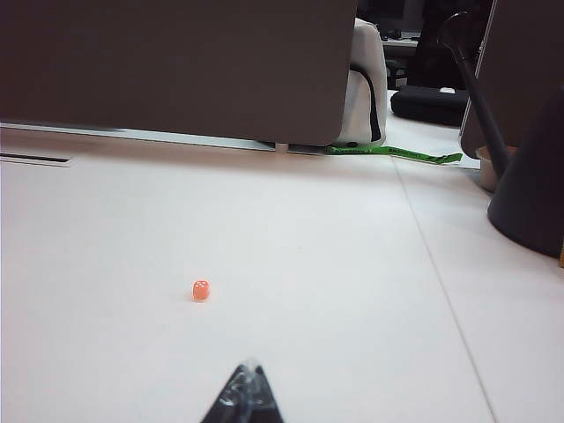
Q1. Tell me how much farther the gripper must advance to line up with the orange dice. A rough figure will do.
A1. 199 millimeters

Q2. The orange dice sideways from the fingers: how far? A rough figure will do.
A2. 71 millimeters to the left

